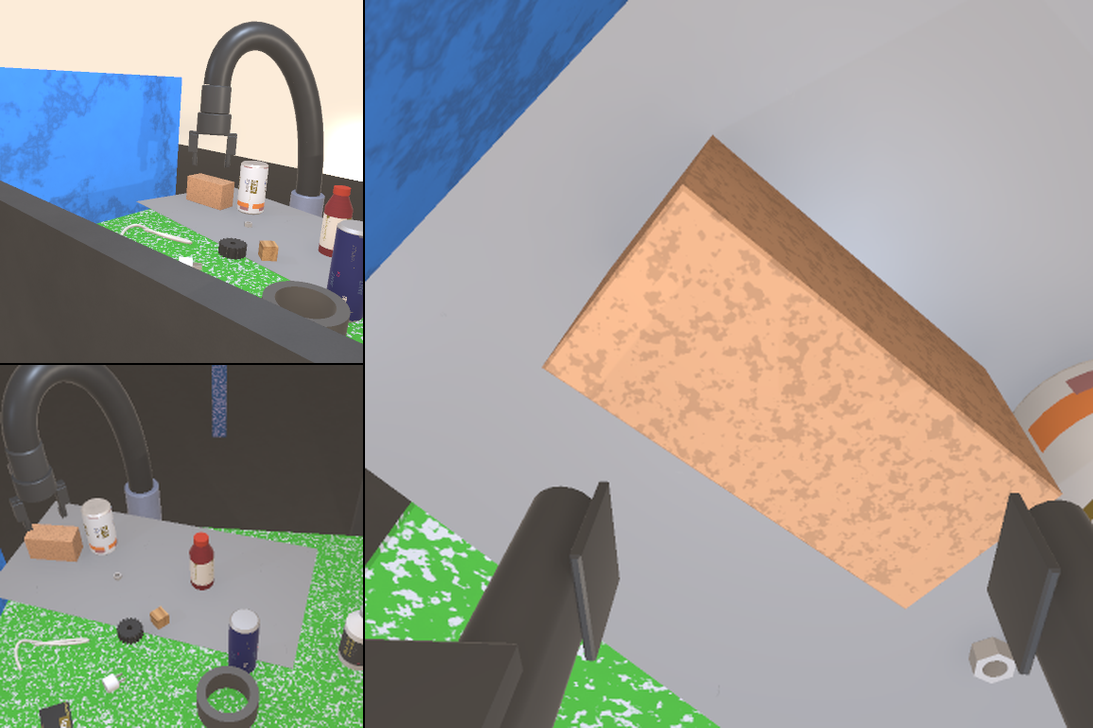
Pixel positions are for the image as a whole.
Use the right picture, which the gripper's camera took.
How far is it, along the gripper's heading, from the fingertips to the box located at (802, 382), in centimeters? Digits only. 3.3
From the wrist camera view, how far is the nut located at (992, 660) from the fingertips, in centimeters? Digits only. 20.5
